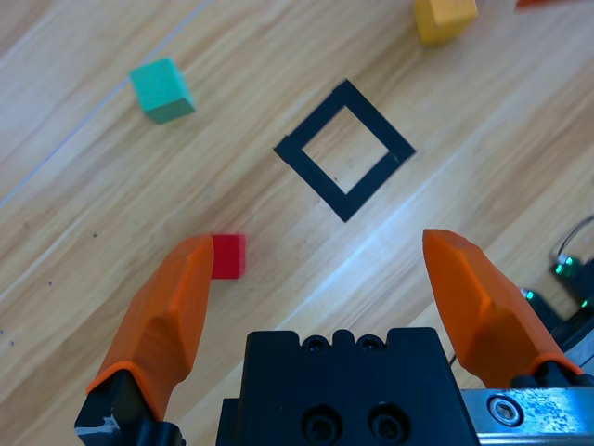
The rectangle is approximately 102 millimetres in width.
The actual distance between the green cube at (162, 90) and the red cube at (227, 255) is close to 158 millimetres.
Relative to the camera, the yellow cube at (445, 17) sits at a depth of 325 millimetres.
